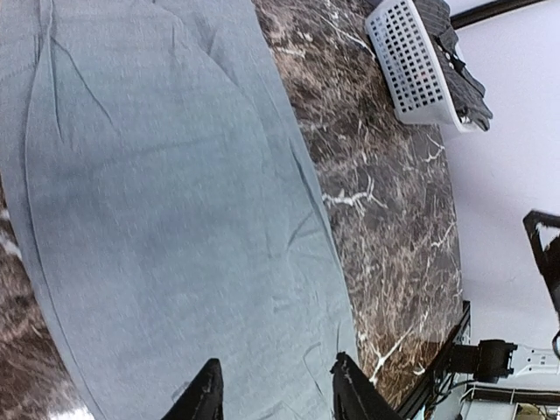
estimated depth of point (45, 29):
139 mm
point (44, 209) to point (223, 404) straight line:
181 mm
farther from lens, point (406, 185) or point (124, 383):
point (406, 185)
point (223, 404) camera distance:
190 mm
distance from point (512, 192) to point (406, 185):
395 mm
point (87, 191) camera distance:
159 mm
